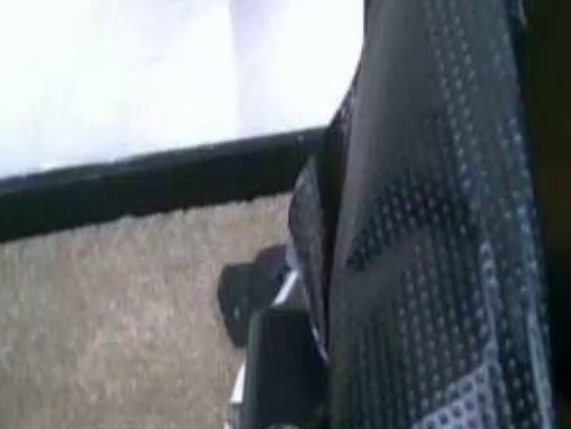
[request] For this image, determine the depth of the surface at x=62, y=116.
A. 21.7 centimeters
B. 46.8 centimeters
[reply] B.
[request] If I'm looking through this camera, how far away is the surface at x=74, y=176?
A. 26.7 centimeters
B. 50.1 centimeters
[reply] B.
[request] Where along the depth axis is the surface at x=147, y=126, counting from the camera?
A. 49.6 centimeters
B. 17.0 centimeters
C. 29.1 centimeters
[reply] A.
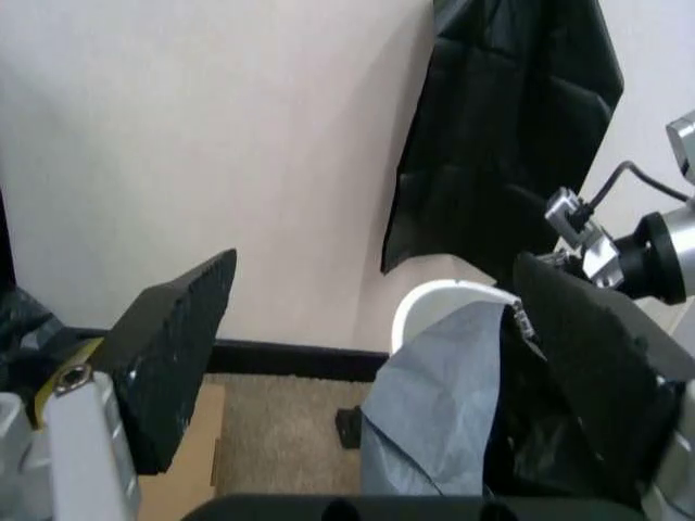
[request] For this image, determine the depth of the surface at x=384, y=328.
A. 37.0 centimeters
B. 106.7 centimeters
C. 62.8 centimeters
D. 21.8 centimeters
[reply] C.
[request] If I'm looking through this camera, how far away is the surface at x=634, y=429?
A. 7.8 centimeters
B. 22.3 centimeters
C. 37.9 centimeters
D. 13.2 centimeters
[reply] A.
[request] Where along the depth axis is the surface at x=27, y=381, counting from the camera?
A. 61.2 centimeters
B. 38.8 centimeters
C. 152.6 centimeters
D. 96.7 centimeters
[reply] B.
